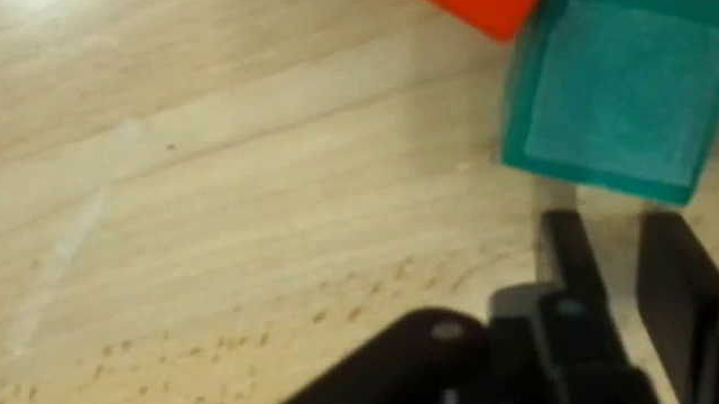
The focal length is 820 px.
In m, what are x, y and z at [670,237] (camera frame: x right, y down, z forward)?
(0.059, 0.007, 0.150)

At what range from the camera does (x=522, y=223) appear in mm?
158

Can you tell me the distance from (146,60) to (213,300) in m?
0.049

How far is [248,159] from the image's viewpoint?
161mm

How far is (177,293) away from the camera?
6.87 inches

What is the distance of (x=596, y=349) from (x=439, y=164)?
5.6cm

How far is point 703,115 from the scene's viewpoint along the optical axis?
12.1cm

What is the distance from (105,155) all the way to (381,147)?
0.052 m

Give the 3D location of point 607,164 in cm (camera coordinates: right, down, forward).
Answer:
(3.9, -0.6, 12.7)

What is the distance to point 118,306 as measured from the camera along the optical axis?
6.99 inches

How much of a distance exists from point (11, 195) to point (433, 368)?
10.1 cm

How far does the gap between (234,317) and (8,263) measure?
1.80 inches

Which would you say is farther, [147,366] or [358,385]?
[147,366]

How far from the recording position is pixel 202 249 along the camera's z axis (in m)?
0.170

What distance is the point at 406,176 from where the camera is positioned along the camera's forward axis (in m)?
0.157

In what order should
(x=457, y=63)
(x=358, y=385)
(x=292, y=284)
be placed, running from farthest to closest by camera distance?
1. (x=292, y=284)
2. (x=457, y=63)
3. (x=358, y=385)

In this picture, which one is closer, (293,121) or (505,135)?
(505,135)

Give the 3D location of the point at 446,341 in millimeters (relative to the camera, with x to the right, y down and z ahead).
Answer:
(12, 20, 116)

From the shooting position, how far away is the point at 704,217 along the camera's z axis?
15.2cm

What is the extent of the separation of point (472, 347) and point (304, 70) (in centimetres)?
6.2

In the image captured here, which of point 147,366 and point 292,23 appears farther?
point 147,366

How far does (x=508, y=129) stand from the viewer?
5.13 inches

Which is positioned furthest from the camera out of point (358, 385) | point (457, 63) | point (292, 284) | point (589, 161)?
point (292, 284)
